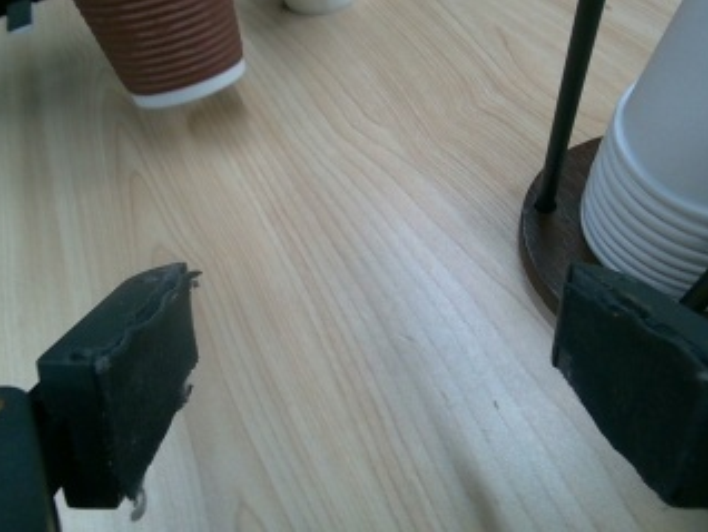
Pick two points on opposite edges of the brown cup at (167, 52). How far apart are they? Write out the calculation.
Real span ≈ 6.2 cm
Endpoints: (105, 52), (241, 52)
Apparent span = 241 − 105 = 136 px
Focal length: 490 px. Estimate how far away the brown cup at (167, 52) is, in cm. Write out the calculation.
Distance = focal length × real span / apparent span = 490 × 6.2 / 136 = 22.3 cm
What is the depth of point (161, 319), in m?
0.079
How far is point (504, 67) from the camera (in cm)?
26.4
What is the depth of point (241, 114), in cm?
28.0
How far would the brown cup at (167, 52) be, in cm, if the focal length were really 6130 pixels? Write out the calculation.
Distance = focal length × real span / apparent span = 6130 × 6.2 / 136 = 279.5 cm
